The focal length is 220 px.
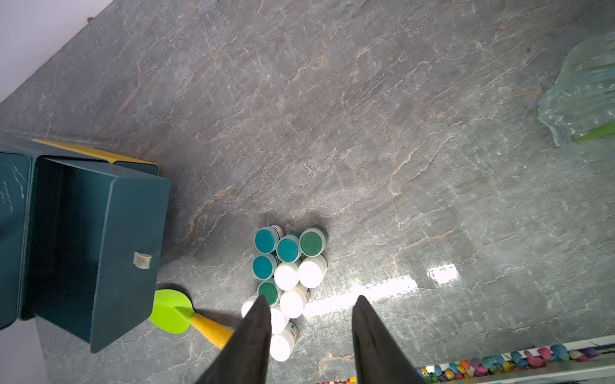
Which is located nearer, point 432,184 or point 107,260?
point 107,260

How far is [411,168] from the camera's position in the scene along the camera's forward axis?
10.92 inches

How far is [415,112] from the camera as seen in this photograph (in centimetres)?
27.6

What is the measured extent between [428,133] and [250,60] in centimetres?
27.9

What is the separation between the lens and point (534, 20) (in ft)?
0.801

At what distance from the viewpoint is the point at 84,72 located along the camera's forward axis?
440 mm

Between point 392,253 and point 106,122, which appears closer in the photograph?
point 392,253

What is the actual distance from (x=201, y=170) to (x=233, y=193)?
72 mm

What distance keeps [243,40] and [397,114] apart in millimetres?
261

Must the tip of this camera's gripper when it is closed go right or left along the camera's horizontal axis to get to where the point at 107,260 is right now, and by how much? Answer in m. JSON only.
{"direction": "left", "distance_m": 0.206}

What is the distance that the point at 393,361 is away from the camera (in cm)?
6.3

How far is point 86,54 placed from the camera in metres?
0.438

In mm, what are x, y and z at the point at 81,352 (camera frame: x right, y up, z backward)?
(-470, -318, -445)

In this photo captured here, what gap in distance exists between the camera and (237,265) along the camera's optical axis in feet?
1.133

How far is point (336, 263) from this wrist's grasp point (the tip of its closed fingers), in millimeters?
218

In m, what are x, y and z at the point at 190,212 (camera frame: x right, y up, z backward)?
(-0.203, -0.040, -0.368)

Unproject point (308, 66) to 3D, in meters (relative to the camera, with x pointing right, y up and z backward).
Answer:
(-0.001, 0.163, -0.313)

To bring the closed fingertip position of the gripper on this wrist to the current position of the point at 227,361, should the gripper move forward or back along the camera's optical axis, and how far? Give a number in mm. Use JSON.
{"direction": "back", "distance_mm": 32}

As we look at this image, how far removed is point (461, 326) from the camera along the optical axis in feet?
0.867

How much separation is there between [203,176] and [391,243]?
0.308 m

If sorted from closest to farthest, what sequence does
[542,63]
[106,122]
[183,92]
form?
[542,63], [183,92], [106,122]

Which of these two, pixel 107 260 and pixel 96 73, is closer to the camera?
pixel 107 260

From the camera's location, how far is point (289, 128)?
32.1 centimetres

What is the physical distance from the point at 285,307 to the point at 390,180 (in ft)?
0.689

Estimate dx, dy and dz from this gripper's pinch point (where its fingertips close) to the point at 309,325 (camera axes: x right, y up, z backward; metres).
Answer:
(0.001, -0.139, -0.219)

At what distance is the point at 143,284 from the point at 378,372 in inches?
11.98

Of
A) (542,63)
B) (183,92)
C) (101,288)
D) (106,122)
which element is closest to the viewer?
(101,288)
